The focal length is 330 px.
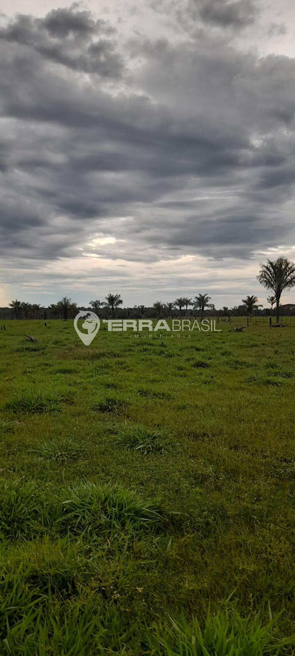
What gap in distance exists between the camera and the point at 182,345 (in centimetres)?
2117

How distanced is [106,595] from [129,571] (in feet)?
0.99

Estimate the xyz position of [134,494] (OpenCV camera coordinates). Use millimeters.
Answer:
(-187, 2340, 4570)

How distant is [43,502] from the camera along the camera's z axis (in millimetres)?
4395

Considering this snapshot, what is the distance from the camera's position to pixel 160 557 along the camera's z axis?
3.57 meters

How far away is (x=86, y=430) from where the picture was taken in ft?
24.2

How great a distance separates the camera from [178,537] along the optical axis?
3.92m

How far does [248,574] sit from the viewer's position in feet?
10.7

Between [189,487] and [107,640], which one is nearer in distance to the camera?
[107,640]

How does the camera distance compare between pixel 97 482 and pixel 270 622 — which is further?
pixel 97 482

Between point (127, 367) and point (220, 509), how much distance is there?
10442 mm

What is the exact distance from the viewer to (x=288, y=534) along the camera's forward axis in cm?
379

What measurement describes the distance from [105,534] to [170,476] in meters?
1.68

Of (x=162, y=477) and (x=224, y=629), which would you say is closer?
(x=224, y=629)

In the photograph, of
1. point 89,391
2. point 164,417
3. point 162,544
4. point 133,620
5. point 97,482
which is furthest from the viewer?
point 89,391

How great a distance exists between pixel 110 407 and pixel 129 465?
3.35m

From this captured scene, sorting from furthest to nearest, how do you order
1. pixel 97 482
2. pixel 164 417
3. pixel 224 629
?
1. pixel 164 417
2. pixel 97 482
3. pixel 224 629

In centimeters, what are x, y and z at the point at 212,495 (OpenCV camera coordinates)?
(95, 242, 471)

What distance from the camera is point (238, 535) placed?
3.85 metres

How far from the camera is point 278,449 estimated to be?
6152 mm

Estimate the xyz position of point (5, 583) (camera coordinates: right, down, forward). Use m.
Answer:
(-1.31, 2.37, 3.01)

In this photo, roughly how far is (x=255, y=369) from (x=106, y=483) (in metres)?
10.6

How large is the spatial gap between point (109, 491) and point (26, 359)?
1403cm
